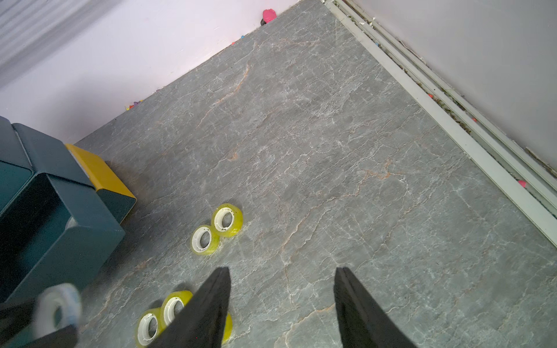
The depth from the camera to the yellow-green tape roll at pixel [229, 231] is 11.9 inches.
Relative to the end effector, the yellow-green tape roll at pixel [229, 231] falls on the left.
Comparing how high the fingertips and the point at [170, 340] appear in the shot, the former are higher.
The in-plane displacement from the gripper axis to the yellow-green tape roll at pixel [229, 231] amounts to 3.1 inches to the left and 5.0 inches down.
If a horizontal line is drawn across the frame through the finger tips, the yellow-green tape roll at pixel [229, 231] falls above it.
